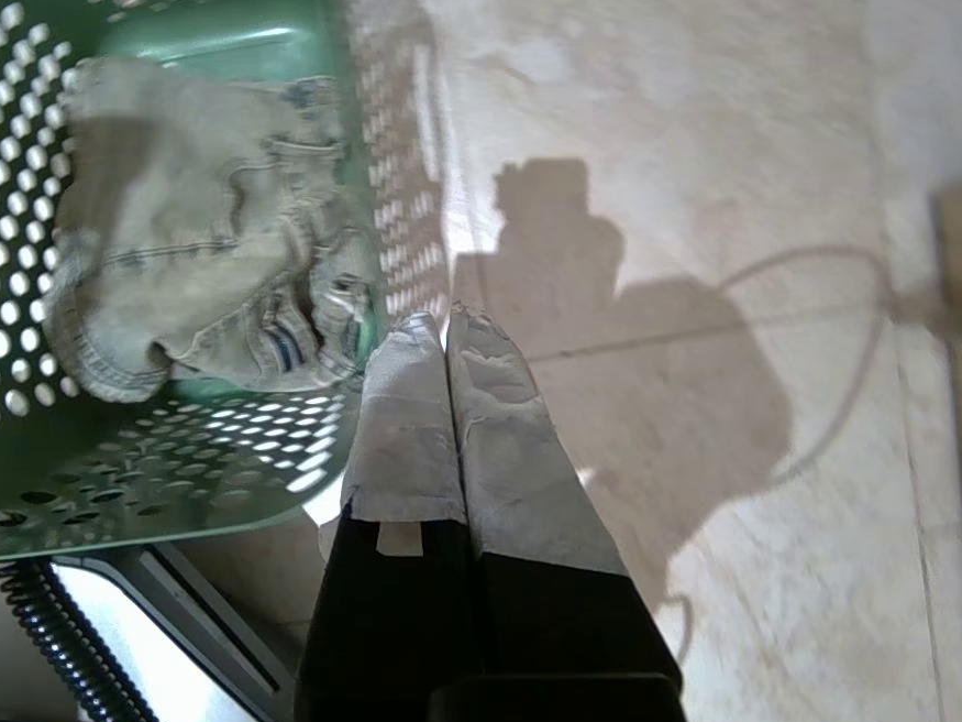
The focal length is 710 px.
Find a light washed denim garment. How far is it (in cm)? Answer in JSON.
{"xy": [212, 274], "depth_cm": 48.8}
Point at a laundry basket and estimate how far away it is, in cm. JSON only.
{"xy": [2, 467], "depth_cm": 39.4}
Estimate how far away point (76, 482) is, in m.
0.396
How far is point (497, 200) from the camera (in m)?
0.594
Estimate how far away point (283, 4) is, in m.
0.565
